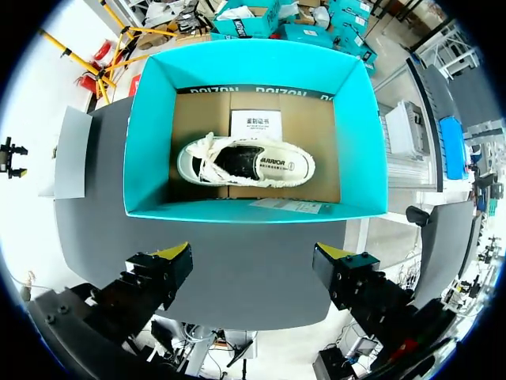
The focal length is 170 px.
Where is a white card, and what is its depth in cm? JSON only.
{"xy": [248, 123], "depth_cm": 34.7}
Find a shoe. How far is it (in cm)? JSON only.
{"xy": [211, 161], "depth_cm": 26.5}
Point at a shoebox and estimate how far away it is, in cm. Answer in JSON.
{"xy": [185, 100], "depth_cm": 33.9}
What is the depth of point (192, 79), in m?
0.289
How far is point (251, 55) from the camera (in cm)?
23.1
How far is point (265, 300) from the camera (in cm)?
35.4
